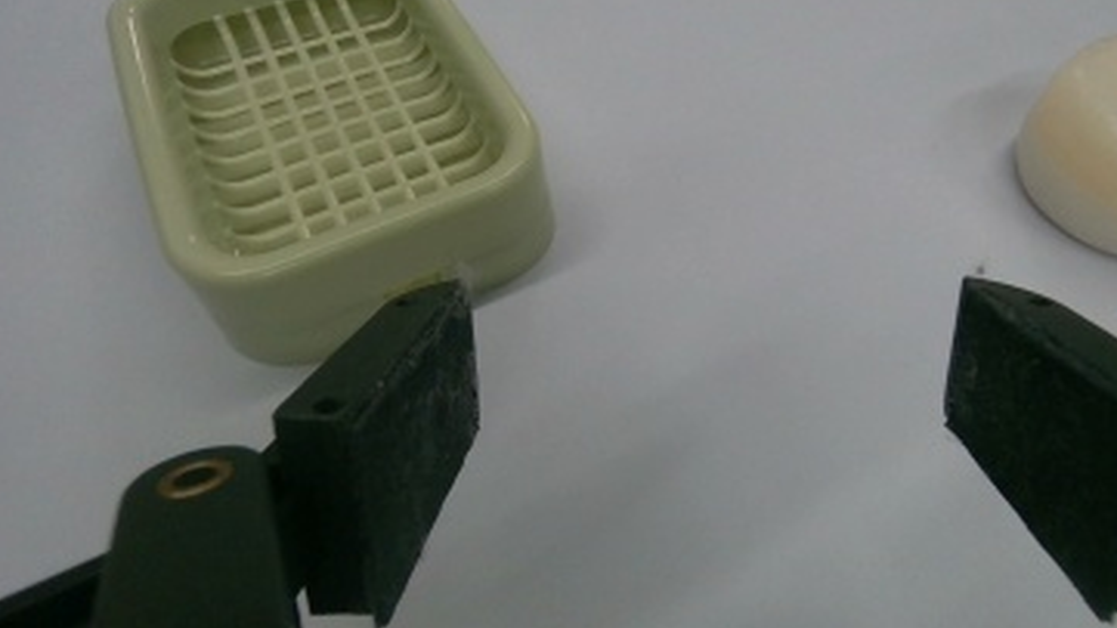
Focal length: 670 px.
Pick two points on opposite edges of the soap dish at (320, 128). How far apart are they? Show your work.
Physical span: about 8.4 cm
Opposite edges: (150, 192), (511, 93)
Span in pixels = sqrt((511 - 150)^2 + (192 - 93)^2) = 374 px
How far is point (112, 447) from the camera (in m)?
0.147
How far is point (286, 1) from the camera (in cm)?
20.5
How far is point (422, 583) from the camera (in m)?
0.135
